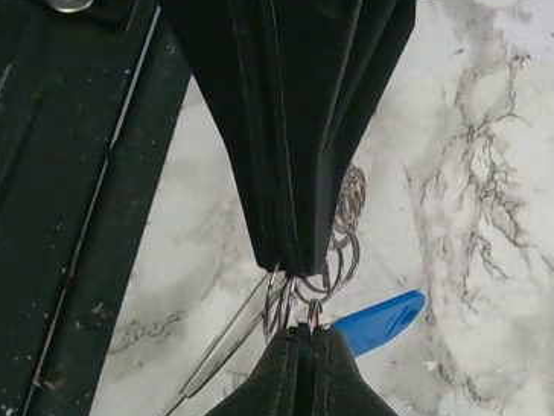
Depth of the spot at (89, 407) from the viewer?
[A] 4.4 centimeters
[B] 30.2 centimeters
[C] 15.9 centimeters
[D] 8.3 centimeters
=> B
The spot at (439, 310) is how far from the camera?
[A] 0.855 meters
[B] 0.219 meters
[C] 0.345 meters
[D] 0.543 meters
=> C
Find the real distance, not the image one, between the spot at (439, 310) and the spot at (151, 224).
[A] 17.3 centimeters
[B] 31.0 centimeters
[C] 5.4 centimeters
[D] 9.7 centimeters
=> A
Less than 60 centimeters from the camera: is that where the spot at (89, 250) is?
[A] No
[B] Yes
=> B
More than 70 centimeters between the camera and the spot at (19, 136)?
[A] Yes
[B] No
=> B
